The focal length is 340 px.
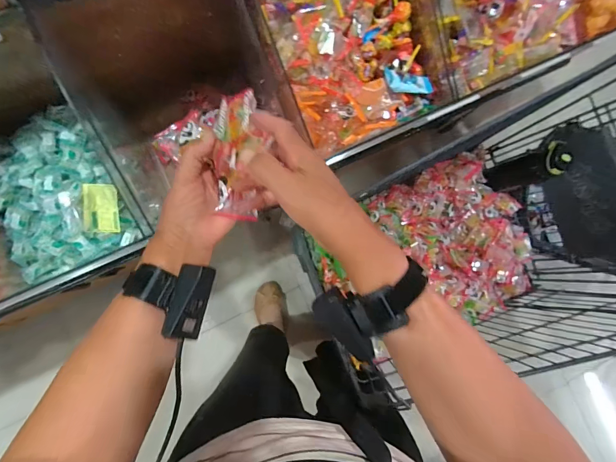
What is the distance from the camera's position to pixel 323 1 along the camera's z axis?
0.473m

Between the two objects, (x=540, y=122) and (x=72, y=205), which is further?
(x=540, y=122)

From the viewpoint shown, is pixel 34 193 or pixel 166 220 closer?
pixel 166 220

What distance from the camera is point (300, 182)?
0.968 ft

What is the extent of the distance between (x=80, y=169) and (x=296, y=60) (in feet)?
1.218

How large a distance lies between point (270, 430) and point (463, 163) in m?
0.735

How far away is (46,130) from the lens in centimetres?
53.3

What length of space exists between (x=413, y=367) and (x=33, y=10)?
0.572 meters

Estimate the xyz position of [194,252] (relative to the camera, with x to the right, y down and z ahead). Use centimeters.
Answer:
(-12.3, 2.3, 36.9)

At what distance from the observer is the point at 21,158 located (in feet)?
1.738

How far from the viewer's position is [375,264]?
0.907ft

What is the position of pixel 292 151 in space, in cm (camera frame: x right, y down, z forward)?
(-1.4, -7.3, 31.6)

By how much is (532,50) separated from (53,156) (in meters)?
0.763

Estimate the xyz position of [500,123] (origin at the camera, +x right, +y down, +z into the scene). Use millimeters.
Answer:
(469, -261, 831)

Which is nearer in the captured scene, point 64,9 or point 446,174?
point 64,9

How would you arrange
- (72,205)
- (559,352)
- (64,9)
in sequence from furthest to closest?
(559,352)
(72,205)
(64,9)

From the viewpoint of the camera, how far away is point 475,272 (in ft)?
2.694

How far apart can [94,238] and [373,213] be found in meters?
0.559

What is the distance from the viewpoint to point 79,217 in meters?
0.517

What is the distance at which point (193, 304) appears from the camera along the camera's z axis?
320 mm

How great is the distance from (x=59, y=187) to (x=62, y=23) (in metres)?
0.229

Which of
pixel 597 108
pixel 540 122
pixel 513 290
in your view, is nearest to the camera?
pixel 597 108

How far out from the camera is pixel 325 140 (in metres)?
0.524
